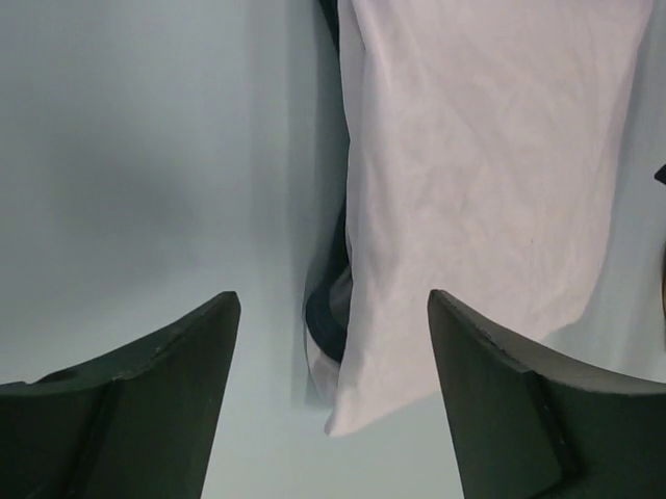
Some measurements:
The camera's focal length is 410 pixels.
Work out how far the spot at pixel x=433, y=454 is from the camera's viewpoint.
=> 10.8 in.
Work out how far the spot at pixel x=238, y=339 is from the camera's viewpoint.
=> 7.0 in.
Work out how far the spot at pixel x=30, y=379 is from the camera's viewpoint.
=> 5.4 in.
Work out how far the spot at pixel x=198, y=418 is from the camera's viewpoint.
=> 4.2 in.
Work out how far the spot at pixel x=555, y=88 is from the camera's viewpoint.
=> 8.9 in.
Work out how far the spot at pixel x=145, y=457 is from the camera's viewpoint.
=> 3.0 in.
